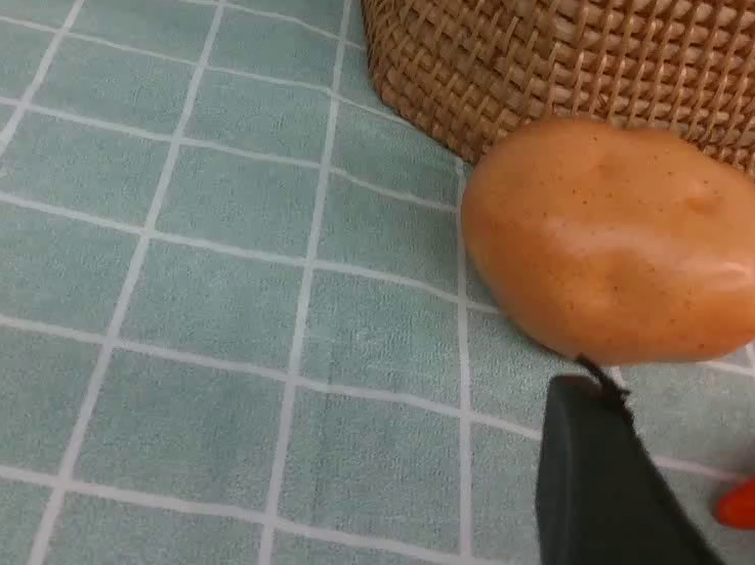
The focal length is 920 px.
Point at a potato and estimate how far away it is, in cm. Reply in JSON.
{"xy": [619, 242], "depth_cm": 23.2}
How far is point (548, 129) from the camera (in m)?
0.25
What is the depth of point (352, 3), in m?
0.37
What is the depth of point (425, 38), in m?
0.31
